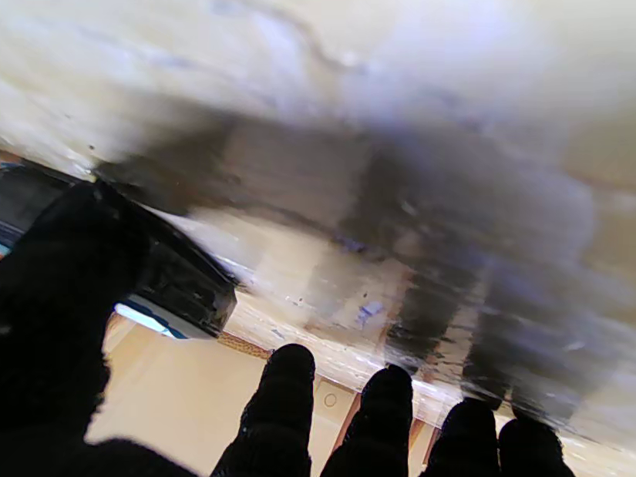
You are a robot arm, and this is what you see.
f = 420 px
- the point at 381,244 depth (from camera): 64 millimeters
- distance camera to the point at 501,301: 63 millimeters
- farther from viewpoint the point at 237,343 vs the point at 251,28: The point at 237,343
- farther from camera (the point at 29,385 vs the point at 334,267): The point at 334,267
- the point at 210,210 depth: 87 millimeters
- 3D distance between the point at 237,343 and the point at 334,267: 492 millimeters
